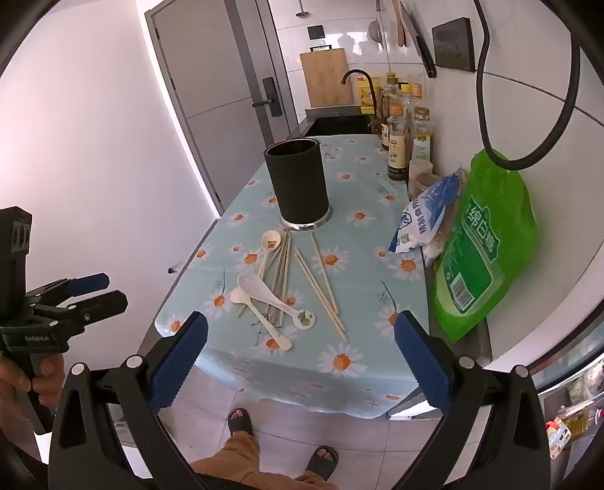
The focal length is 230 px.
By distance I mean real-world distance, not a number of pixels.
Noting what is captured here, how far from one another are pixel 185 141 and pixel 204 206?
0.625 meters

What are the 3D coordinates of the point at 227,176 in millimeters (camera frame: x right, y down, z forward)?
(-585, -604, 1767)

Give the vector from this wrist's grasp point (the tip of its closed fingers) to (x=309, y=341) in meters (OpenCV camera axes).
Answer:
(0.013, 0.090, 0.174)

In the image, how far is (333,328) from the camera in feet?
1.022

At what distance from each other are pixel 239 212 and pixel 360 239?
1.042 feet

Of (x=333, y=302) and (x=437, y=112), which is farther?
(x=437, y=112)

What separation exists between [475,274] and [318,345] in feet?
0.723

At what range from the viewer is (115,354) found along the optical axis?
3.513 ft

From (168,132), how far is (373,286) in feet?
5.965

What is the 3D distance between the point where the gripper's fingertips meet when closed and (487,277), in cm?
20.2

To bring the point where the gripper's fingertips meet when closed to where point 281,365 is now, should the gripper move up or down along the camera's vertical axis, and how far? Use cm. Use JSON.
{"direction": "down", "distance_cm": 11.9}

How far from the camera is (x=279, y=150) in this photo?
44.1cm

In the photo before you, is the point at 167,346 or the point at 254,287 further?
the point at 254,287

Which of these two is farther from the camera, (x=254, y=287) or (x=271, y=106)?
(x=271, y=106)

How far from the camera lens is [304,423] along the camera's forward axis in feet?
2.898

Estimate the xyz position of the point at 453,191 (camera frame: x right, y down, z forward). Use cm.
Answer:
(21.7, -8.3, 26.6)

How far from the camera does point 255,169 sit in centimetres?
168.0

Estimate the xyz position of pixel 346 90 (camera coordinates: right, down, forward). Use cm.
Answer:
(26.9, -91.6, 107.8)

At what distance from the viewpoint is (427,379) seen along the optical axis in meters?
0.068

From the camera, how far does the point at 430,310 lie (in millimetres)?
293

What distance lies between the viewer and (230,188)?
6.084 ft

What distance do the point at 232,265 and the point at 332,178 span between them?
1.172 feet

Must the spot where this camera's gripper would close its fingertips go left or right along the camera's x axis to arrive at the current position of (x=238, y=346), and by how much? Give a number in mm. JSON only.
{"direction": "left", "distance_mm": 91}

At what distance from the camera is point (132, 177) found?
119.9 centimetres

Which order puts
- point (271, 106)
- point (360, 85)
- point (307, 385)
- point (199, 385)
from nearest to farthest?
1. point (307, 385)
2. point (360, 85)
3. point (199, 385)
4. point (271, 106)

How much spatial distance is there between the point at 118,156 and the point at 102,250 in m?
0.602

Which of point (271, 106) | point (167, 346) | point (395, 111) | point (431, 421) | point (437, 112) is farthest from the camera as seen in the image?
point (271, 106)
